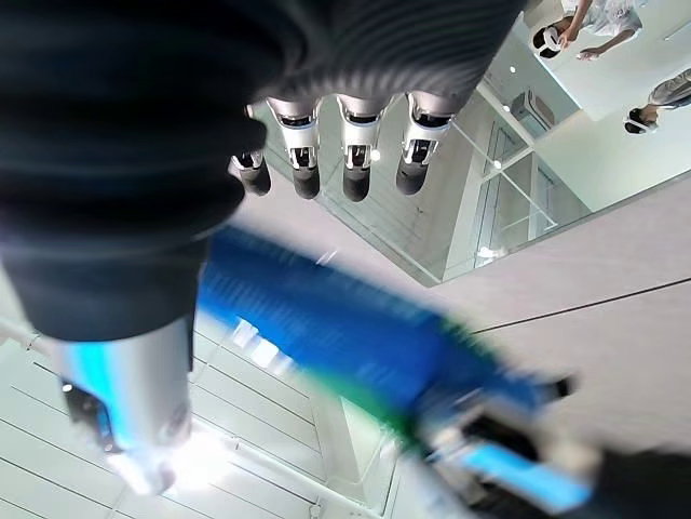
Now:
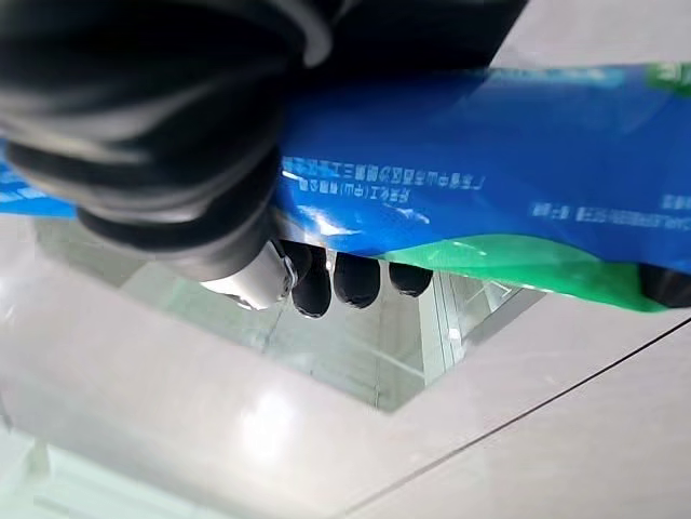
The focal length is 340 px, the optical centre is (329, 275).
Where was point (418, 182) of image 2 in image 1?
moved
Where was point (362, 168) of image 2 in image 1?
moved
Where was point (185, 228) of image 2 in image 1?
on the gripper
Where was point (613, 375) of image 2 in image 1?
[668, 291]
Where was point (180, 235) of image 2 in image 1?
on the gripper
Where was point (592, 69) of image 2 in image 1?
moved
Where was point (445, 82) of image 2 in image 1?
moved
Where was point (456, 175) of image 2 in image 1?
moved
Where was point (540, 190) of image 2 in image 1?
moved
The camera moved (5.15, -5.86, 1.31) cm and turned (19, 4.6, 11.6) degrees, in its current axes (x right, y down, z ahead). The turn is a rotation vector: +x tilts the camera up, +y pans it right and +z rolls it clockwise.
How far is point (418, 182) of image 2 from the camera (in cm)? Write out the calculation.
In image 1: it moved, so can't triangulate
Depth by eye ≈ 7.5 cm
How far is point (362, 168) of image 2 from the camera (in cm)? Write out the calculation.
In image 1: it moved, so can't triangulate
Depth by eye ≈ 7.7 cm
